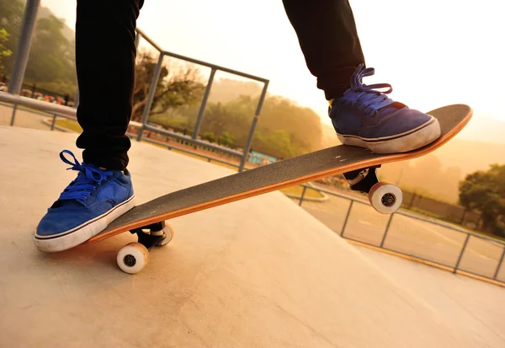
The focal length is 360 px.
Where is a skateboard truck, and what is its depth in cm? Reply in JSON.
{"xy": [375, 190], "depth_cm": 74.6}
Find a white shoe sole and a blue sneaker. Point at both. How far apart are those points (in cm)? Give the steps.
White shoe sole: pixel (398, 139), depth ≈ 67.1 cm
Blue sneaker: pixel (380, 119), depth ≈ 70.3 cm
Offset in the image plane ≈ 4.8 cm
Depth offset = 70.3 - 67.1 = 3.2 cm
Straight-line distance = √(offset in the image plane² + depth offset²) = √(4.8² + 3.2²) = 5.8 cm
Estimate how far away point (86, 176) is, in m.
0.687
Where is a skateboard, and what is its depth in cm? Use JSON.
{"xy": [272, 182], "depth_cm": 66.9}
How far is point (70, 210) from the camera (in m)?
0.629
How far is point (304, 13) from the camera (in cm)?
66.3
